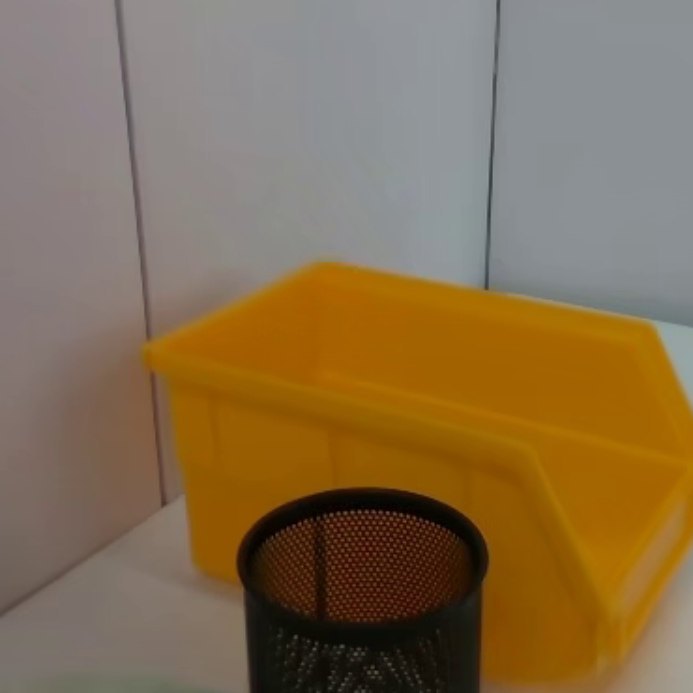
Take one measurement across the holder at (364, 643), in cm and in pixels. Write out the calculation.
Real size ≈ 7.5 cm
Edge pixels: (246, 638), (480, 649)
Size in the image = sqrt((480 - 246)^2 + (649 - 638)^2) = 234 px
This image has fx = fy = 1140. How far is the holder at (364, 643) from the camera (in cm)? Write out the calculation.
Depth = focal length * real size / size in the image = 1140 * 7.5 / 234 = 36.5 cm
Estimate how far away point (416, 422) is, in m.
0.425
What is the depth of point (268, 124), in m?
0.607
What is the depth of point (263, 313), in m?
0.532
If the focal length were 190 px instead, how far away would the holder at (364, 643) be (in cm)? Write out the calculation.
Depth = focal length * real size / size in the image = 190 * 7.5 / 234 = 6.1 cm
